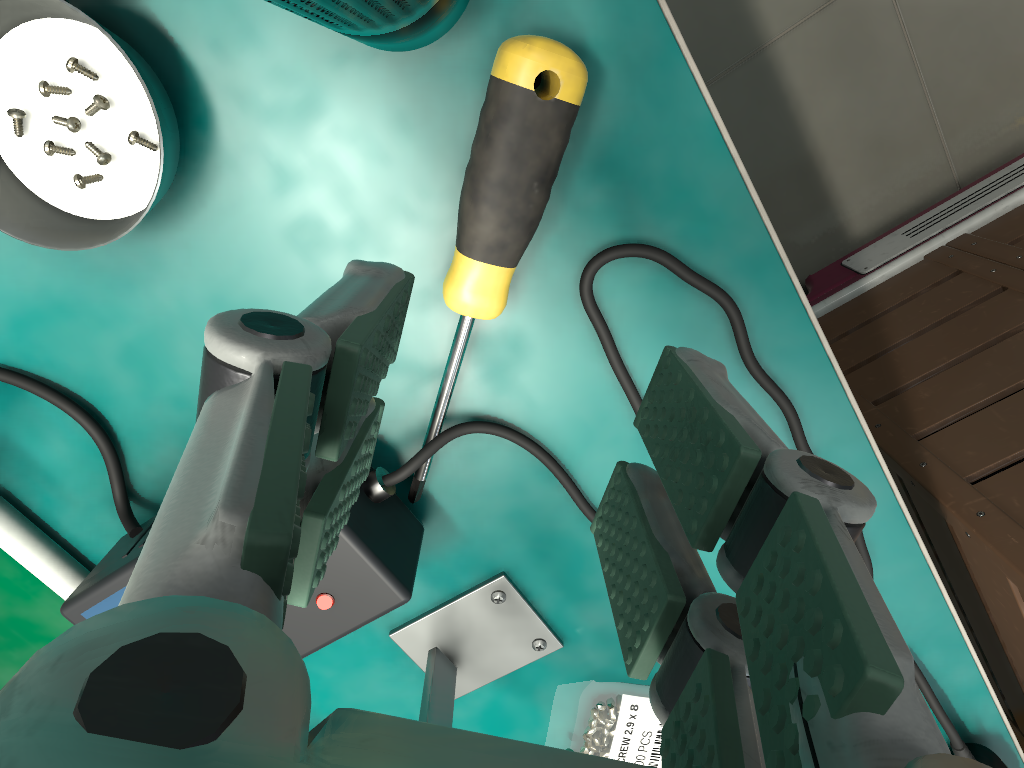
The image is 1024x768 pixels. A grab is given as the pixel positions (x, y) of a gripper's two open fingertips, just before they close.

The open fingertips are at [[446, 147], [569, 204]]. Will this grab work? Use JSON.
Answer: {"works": false, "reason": "blocked"}

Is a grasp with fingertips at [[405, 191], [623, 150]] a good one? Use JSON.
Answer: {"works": true}

